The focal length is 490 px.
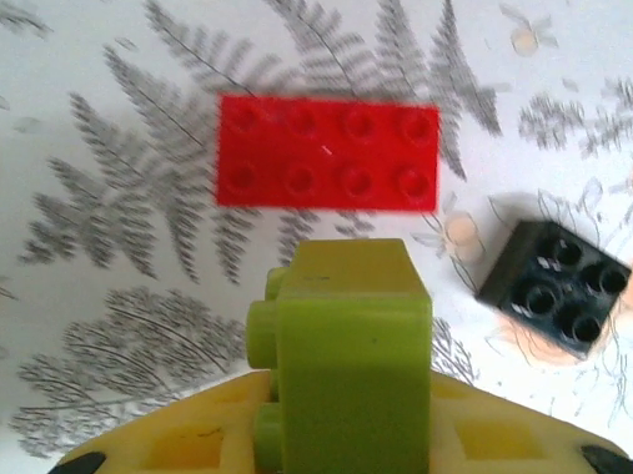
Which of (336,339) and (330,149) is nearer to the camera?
(336,339)

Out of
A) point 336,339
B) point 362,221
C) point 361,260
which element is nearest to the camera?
point 336,339

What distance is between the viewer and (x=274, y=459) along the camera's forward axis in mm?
72

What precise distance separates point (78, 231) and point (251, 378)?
9.3cm

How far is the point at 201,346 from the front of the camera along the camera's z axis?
0.15 meters

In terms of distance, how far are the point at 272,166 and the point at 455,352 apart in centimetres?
8.5

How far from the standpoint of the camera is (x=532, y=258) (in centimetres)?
14.0

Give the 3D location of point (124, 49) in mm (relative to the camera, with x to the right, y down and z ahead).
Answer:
(-60, -59, 151)

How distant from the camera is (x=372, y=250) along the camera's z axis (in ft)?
0.30

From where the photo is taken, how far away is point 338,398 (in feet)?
0.22

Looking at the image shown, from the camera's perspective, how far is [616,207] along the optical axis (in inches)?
6.33

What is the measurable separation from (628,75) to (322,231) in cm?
11.8

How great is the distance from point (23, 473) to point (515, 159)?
0.18 meters

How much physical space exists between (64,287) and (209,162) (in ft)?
0.19

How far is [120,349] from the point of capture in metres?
0.15

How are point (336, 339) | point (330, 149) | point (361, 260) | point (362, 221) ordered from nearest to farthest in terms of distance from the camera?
point (336, 339) < point (361, 260) < point (330, 149) < point (362, 221)

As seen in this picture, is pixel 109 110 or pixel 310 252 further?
pixel 109 110

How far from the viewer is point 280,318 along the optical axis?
6.5 cm

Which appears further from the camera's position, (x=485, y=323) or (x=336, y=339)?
(x=485, y=323)

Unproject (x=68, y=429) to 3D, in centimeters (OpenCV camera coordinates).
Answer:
(-7.6, 5.9, 15.3)

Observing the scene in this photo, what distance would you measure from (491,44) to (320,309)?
5.22 inches

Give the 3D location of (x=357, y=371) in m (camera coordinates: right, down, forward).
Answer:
(0.006, 0.018, 0.065)

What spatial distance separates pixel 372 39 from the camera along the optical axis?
0.510ft
